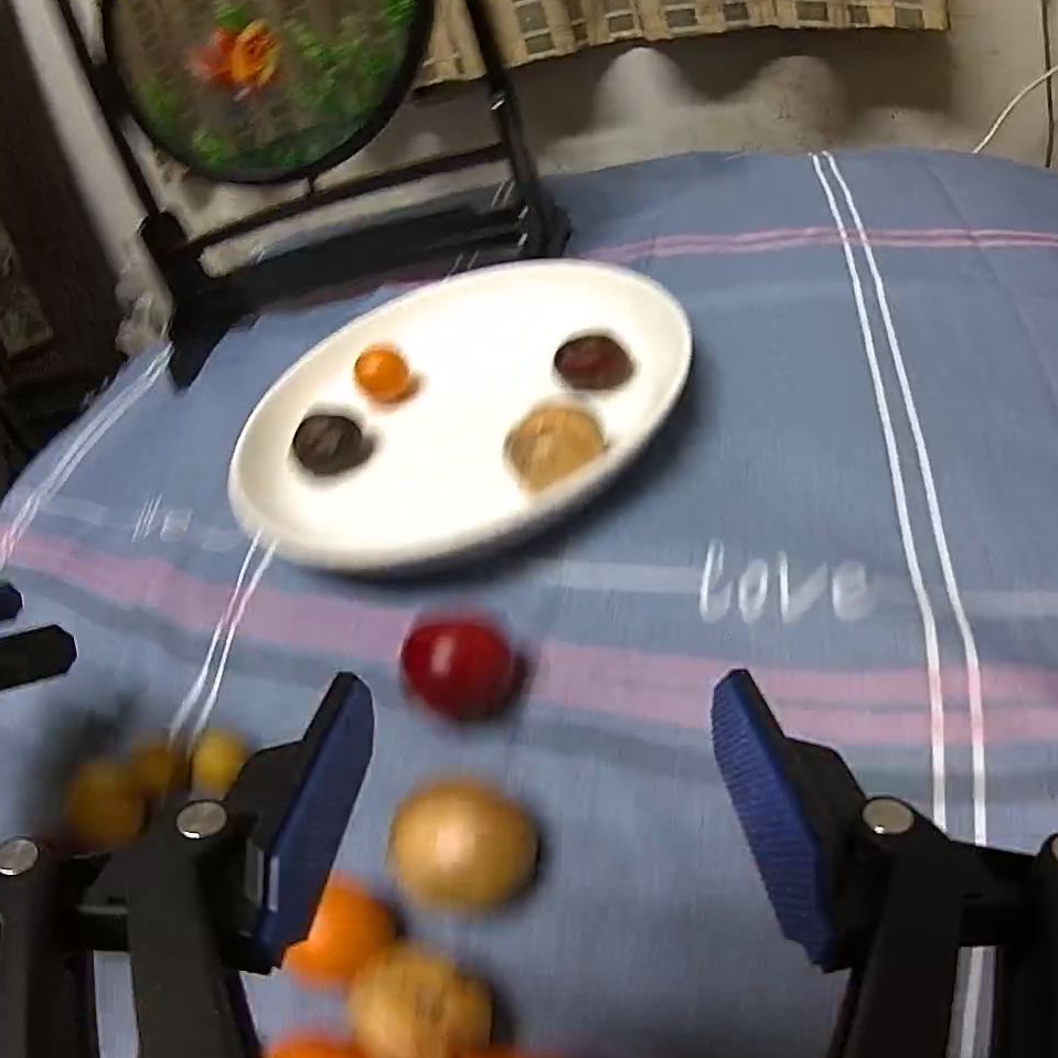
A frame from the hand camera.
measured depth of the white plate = 329 millimeters
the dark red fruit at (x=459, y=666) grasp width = 40 millimeters
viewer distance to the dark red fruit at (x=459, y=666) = 221 millimeters
